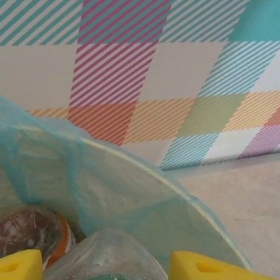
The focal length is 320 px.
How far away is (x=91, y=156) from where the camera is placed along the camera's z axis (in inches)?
6.99

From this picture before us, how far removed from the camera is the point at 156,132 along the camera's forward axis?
0.483 meters

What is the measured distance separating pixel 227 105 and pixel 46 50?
0.289m

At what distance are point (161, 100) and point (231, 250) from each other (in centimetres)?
28.3

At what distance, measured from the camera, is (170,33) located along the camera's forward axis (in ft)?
1.116

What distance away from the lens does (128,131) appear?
455mm

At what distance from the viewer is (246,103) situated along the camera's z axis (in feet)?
1.650

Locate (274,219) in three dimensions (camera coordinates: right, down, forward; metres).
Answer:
(0.224, 0.135, 0.561)

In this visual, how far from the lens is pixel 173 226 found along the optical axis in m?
0.180

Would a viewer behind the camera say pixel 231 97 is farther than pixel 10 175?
Yes

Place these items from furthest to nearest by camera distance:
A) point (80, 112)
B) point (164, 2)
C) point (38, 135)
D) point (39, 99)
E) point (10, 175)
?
point (80, 112)
point (39, 99)
point (164, 2)
point (10, 175)
point (38, 135)

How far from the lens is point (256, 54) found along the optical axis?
0.417 metres

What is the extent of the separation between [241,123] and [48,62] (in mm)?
350

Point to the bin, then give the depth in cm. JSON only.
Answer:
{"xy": [175, 200], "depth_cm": 17.3}

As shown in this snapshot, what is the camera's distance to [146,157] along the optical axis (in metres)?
0.531

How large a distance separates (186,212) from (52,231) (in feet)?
0.325

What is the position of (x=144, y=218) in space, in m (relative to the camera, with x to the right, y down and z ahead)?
(0.002, 0.046, 0.189)

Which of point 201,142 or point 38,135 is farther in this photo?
point 201,142
